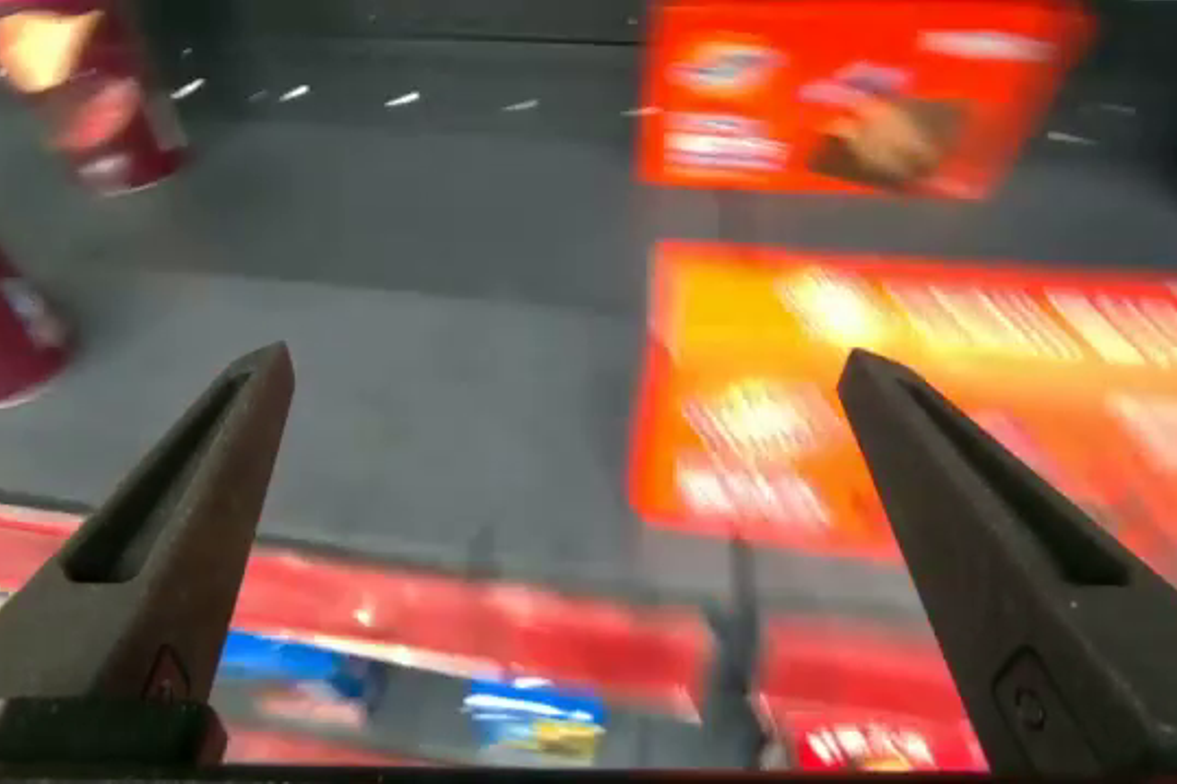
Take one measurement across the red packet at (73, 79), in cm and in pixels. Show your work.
True span: about 6.8 cm
Edges: (33, 103), (139, 42)
Apparent span = sqrt((139 - 33)^2 + (103 - 42)^2) = 122 px
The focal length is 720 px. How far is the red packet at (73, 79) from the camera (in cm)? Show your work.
Depth = focal length * true span / apparent span = 720 * 6.8 / 122 = 40.1 cm
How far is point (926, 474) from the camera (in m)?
0.098
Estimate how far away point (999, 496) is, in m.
0.091
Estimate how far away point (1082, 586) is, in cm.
8.0
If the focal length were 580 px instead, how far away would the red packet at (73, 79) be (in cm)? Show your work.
Depth = focal length * true span / apparent span = 580 * 6.8 / 122 = 32.3 cm
